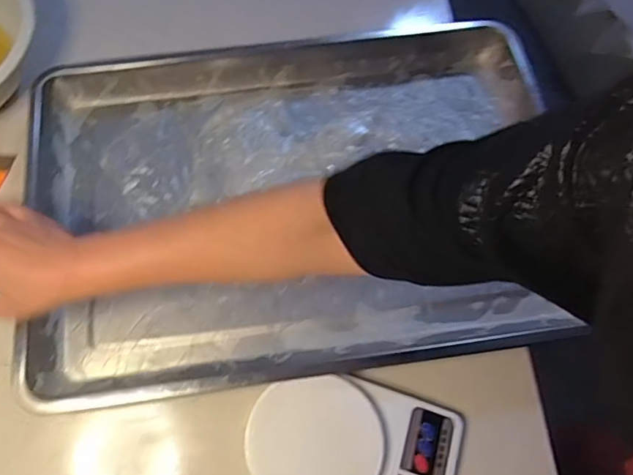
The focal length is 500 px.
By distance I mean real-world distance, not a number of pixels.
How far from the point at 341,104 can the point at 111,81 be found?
29.1 cm

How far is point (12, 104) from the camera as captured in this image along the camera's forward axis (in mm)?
614

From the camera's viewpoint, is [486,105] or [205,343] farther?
[486,105]

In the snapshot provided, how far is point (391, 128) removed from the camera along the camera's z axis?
631mm

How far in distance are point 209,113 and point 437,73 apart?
0.313m

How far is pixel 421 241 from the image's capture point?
1.055 ft

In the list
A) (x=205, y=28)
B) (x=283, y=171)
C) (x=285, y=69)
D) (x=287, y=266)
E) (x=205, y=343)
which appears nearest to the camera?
(x=287, y=266)

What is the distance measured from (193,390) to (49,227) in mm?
200

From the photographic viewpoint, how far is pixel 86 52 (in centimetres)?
97.2

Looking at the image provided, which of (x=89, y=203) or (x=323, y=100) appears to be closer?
(x=89, y=203)

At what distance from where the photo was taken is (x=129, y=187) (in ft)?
1.889

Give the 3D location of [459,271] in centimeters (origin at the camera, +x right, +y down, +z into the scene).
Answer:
(9.2, 2.2, 33.3)

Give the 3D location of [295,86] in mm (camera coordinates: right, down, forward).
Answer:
(-28, -199, 651)

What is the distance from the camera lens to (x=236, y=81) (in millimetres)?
641

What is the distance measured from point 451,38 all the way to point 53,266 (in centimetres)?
55.0

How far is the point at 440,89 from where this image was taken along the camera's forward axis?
66.2cm

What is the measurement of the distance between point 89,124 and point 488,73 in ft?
1.718

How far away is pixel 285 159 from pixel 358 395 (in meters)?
0.274

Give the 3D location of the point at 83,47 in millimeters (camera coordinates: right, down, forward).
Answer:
(-470, -383, 964)

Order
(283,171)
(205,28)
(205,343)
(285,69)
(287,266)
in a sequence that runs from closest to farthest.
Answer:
(287,266), (205,343), (283,171), (285,69), (205,28)

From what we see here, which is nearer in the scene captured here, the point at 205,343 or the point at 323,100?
the point at 205,343

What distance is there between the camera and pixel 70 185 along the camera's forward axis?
1.896 ft

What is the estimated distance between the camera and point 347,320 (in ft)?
1.785
